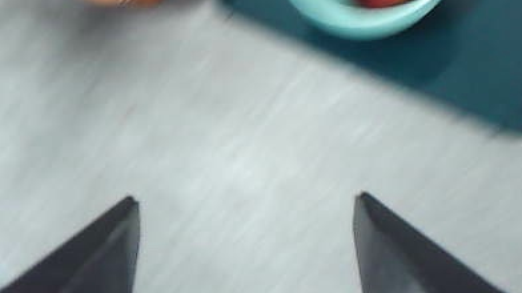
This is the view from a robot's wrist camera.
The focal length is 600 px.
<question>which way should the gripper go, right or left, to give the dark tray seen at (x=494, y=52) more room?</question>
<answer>left</answer>
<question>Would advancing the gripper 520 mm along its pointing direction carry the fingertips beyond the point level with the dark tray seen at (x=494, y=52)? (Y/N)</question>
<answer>Y</answer>
